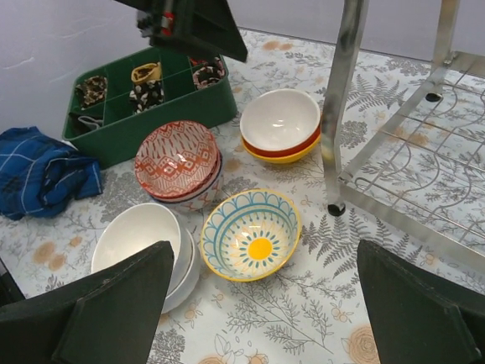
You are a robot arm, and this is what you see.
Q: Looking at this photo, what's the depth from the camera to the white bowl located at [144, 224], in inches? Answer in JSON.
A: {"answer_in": 15.5}
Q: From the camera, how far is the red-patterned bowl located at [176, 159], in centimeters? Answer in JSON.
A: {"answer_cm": 49.3}
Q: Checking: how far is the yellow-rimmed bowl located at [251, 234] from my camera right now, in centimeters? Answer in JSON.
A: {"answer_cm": 43.5}
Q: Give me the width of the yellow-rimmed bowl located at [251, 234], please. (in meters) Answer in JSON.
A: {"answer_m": 0.120}
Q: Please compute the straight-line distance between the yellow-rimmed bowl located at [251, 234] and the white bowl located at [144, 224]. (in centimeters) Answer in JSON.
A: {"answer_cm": 13.3}
